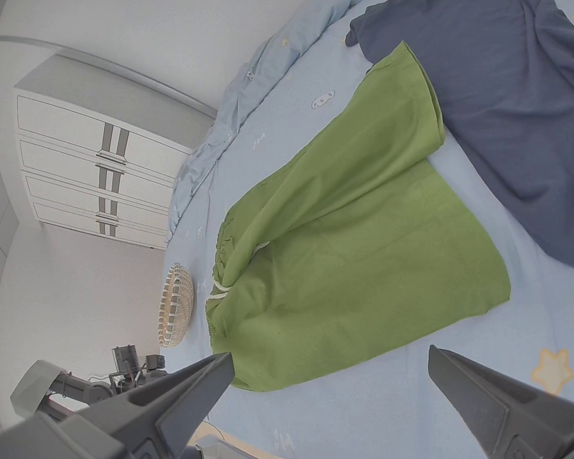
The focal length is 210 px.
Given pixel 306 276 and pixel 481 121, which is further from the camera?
pixel 306 276

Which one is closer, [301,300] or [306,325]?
[306,325]

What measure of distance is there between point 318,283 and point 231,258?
6.13 inches

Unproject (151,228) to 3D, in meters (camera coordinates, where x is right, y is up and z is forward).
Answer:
(-1.429, 0.039, 2.082)

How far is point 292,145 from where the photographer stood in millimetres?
401

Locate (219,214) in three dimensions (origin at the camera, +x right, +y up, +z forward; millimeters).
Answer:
(-197, 45, 617)

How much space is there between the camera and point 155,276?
2494 mm

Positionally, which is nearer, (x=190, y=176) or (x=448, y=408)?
(x=448, y=408)

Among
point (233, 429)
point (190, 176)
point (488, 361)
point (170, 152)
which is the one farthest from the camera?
point (170, 152)

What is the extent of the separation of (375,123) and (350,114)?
29 mm

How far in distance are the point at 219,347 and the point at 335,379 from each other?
0.234 metres

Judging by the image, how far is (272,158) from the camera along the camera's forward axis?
44.9 cm

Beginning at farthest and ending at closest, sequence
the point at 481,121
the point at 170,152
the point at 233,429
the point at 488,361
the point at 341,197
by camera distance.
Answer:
the point at 170,152 > the point at 233,429 > the point at 341,197 > the point at 481,121 > the point at 488,361

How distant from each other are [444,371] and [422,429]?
0.448 feet

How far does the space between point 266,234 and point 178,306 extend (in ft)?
1.386

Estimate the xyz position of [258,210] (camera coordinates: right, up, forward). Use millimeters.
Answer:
(-53, 35, 397)

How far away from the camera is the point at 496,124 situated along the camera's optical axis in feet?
0.394

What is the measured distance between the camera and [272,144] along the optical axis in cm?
47.6

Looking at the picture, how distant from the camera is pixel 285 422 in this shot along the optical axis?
22.6 centimetres

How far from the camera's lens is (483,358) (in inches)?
3.79

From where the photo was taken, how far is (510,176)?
0.349ft

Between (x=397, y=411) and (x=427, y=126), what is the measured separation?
0.895 feet

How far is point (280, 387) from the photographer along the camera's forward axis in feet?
0.739
